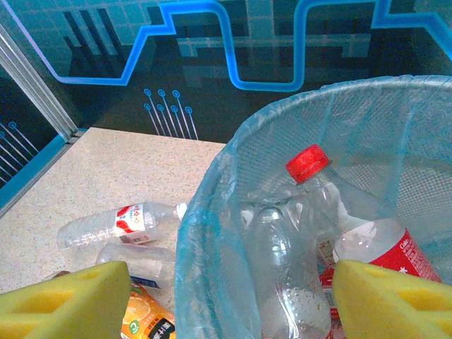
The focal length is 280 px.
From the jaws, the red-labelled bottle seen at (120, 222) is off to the left as seen in the photo.
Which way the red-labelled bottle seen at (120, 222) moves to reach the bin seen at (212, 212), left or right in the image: right.
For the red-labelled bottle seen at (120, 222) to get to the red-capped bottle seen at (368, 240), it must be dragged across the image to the right.
